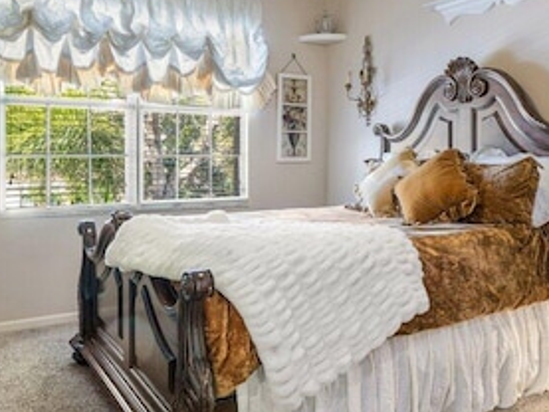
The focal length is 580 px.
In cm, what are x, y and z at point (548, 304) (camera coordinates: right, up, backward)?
(135, -48, -278)

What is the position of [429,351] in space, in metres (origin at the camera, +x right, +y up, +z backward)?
(0.64, -0.60, -2.39)

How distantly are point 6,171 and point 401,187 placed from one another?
8.50 feet

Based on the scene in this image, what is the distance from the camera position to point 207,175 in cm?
462

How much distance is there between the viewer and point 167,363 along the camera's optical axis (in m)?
2.06

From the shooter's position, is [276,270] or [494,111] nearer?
[276,270]

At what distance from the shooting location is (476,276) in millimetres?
2472

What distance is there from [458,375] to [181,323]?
129cm

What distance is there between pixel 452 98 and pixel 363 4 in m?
1.41

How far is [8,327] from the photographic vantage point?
12.8 ft

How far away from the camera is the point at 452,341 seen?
2.45 metres

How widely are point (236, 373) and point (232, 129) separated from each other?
10.0ft

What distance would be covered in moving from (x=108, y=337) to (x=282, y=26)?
2987 mm

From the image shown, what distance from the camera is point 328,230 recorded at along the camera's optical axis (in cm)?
236

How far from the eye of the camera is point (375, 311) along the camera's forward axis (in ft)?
7.05

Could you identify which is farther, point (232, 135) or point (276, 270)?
point (232, 135)

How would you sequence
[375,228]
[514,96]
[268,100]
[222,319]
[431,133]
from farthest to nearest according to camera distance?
[268,100]
[431,133]
[514,96]
[375,228]
[222,319]

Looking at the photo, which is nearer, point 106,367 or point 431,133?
point 106,367

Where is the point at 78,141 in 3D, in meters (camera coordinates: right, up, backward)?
(-1.37, 0.46, -4.13)

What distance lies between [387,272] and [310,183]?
9.32 ft

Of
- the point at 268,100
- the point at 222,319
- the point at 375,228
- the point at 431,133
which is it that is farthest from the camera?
the point at 268,100

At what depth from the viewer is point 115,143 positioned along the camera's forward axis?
426 centimetres

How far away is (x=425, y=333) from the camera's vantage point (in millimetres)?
2395
